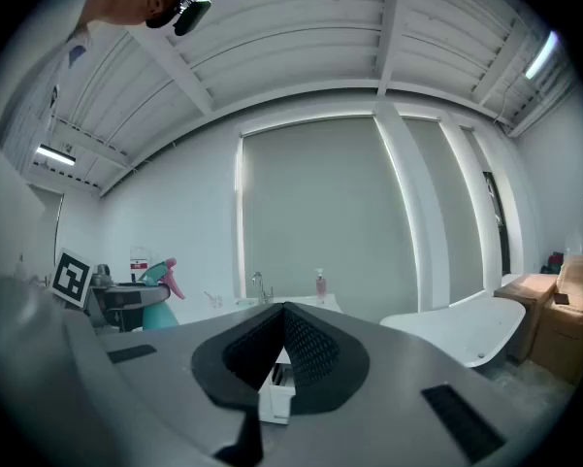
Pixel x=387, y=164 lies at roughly 121.3 cm from the camera.
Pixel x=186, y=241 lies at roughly 126.6 cm from the camera.
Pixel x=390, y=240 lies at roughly 113.2 cm from the camera.
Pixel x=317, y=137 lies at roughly 136.3 cm from the camera.
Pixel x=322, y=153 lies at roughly 133.0 cm from the camera.
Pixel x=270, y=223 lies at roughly 131.8 cm from the camera.
